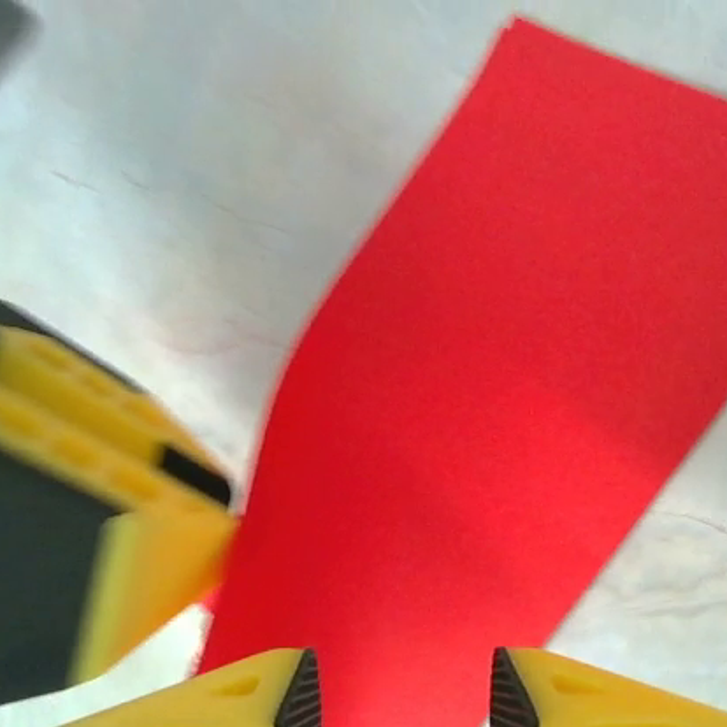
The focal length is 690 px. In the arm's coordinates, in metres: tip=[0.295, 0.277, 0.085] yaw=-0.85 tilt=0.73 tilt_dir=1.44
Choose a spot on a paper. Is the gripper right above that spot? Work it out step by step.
Paper: pixel (543, 404)
Going straight down, the gripper lands at: (572, 595)
Gap right in the image ~ -0.005 m
Gap up in the image ~ 0.044 m
Image right, in the arm's axes = (cos(yaw), sin(yaw)) = (cos(-0.85), sin(-0.85)) = (0.660, -0.751)
Image up, in the arm's axes = (-sin(yaw), cos(yaw)) = (0.751, 0.660)
Move = gap right * image right + gap up * image up = -0.005 * (0.660, -0.751) + 0.044 * (0.751, 0.660) = (0.030, 0.033) m
Target = tip + move = (0.295, 0.277) + (0.030, 0.033) = (0.325, 0.310) m
Length of the move = sqrt(0.030**2 + 0.033**2) = 0.045 m
Lined up (within 0.02 m)? 0.045 >= 0.02, so no
